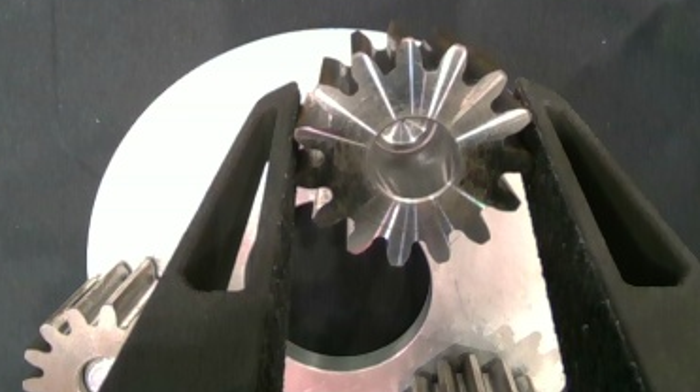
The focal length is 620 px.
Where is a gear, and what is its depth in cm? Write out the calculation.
Position in the image: (400, 140)
Edge pixels: (301, 118), (500, 177)
Size in pixels = √((500 - 301)² + (177 - 118)²) = 208 px
Physical size ≈ 3.6 cm
Depth = focal length × physical size / size in pixels = 620 × 3.6 / 208 = 10.7 cm
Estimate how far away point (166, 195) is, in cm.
16.2
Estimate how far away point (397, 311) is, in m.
0.17
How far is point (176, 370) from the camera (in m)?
0.07
